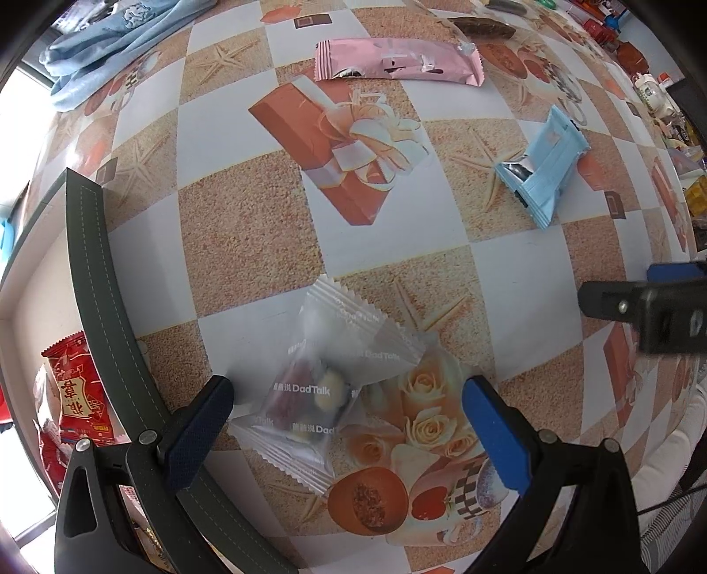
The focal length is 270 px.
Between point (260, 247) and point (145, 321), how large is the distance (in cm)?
7.9

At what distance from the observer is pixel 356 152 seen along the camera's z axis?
0.384ft

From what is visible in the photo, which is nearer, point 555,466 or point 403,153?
point 555,466

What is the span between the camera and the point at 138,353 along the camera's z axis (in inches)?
4.53

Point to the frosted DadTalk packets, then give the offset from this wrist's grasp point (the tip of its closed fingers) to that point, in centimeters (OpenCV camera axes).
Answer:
(329, 389), offset (-0.8, 0.1, -2.4)

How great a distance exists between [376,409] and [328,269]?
0.066 metres

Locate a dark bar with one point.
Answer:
(484, 24)

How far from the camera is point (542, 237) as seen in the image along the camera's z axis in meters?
0.117

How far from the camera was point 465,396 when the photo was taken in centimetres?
11.2

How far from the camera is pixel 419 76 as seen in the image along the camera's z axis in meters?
0.114

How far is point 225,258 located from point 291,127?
0.244 feet

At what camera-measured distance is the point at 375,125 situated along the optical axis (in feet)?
0.384

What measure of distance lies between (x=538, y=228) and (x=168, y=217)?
198mm

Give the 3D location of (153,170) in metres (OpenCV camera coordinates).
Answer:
(-0.116, -0.078, 0.117)

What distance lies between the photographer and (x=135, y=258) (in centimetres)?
11.7

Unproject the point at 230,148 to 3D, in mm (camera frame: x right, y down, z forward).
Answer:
(-62, -81, 117)

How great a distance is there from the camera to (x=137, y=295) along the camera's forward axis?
117 millimetres

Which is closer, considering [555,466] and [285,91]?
[555,466]

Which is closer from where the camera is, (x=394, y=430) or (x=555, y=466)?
(x=555, y=466)

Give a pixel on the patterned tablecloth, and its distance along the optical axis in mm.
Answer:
[238, 230], 117 mm
